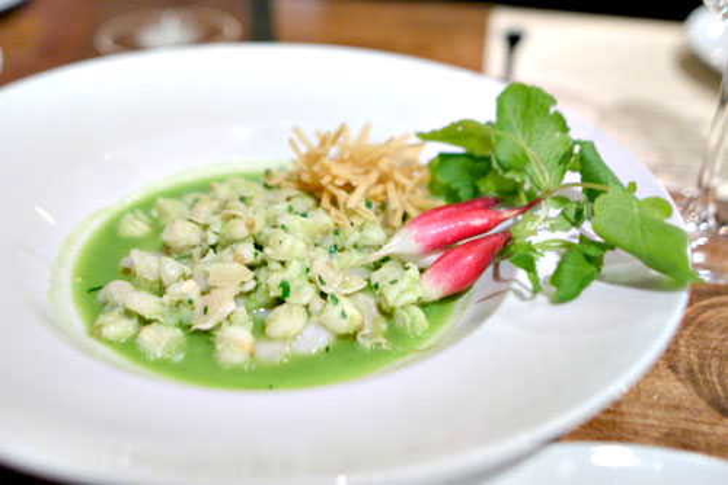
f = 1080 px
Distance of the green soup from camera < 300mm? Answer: No
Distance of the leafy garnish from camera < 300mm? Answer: No
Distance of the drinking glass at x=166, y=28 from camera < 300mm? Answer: No
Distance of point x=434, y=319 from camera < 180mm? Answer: No
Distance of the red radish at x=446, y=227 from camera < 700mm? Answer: Yes
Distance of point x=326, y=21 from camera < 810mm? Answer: Yes
